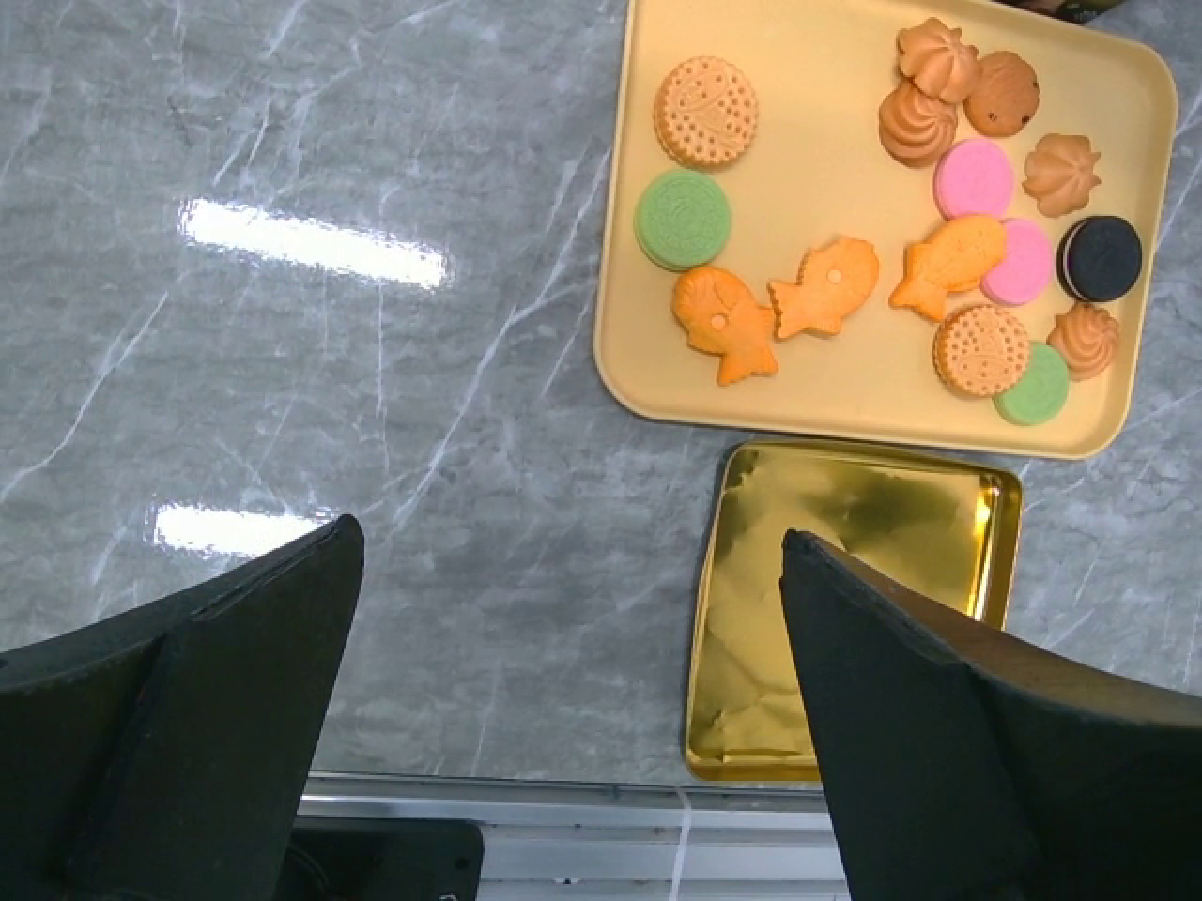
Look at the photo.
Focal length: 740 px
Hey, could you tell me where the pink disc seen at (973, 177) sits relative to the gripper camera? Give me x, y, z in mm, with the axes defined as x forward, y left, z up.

(371, -191, 142)

